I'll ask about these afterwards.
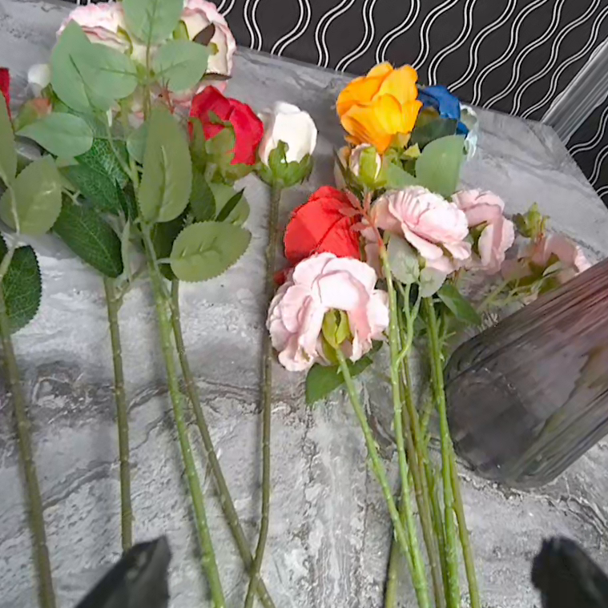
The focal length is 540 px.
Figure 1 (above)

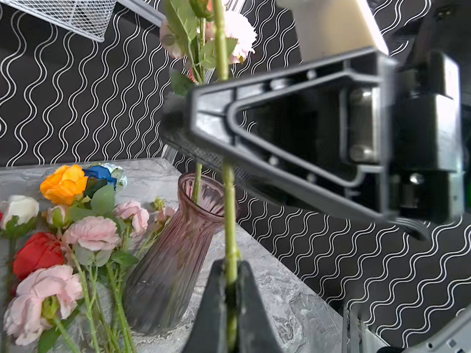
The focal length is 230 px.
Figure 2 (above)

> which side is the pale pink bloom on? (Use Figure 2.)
Left
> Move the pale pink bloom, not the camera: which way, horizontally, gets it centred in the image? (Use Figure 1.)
Left
